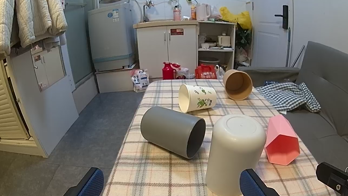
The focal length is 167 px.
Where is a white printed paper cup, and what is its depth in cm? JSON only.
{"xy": [196, 98], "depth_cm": 38.8}
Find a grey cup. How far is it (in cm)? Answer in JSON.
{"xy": [172, 134], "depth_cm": 26.2}
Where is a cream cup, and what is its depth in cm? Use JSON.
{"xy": [234, 153], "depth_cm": 17.2}
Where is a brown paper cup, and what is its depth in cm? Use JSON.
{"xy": [238, 85], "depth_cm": 51.5}
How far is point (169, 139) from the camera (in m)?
0.265
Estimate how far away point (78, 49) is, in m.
1.499
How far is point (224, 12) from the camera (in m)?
1.812
